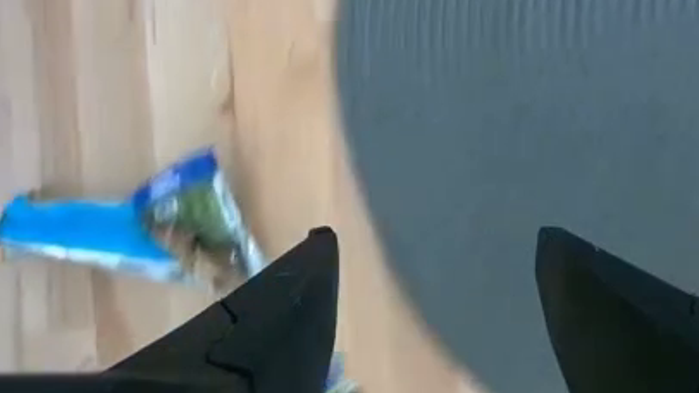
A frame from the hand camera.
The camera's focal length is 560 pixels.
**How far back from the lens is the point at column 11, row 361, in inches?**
12.1 in, roughly.

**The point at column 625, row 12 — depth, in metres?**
Its depth is about 0.206 m.

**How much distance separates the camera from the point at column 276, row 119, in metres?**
Somewhere near 0.258 m.

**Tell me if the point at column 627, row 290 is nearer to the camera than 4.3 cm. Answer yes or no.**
No

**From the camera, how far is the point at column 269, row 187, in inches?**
Looks like 10.2 in.

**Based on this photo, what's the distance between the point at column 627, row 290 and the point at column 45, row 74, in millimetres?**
Around 309 mm.

